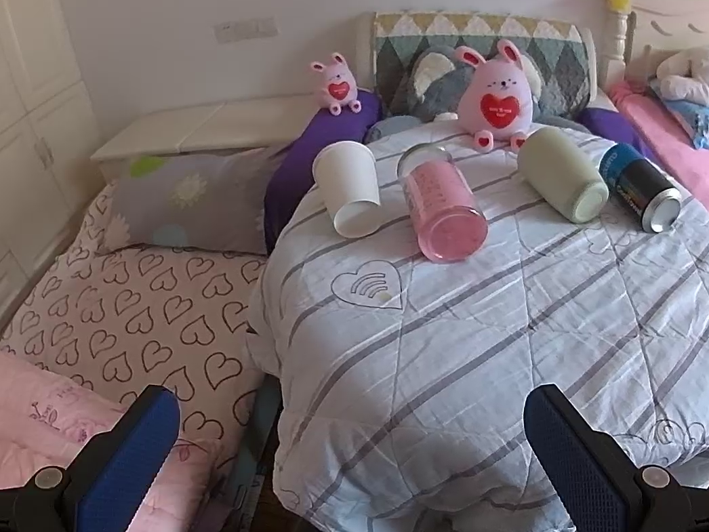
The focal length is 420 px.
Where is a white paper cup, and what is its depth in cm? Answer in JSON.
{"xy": [348, 188], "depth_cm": 41.9}
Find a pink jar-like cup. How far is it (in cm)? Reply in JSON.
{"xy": [442, 210], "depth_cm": 36.3}
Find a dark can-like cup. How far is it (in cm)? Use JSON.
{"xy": [640, 186], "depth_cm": 38.9}
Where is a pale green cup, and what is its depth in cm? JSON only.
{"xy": [561, 181], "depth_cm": 41.1}
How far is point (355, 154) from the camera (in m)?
0.45
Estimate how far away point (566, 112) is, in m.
1.06
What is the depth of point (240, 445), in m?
0.77
